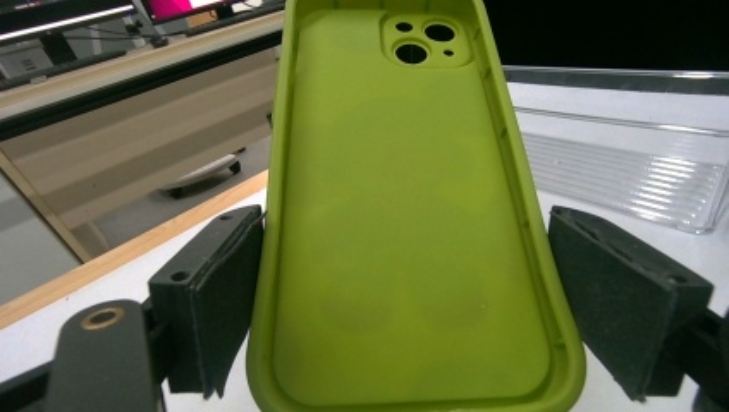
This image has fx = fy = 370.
Q: Measured from the camera, is the case at (413,213) farther than the surface at (525,119)? Return JSON.
A: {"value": false}
Q: Farther one, the surface at (343,258) or the surface at (136,19)? Return JSON.
A: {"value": "surface at (136,19)"}
Q: Could you estimate how far the surface at (112,114) is from the camera? Use cm. Return JSON.
A: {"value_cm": 117.3}
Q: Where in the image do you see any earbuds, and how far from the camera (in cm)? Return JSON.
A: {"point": null, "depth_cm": null}
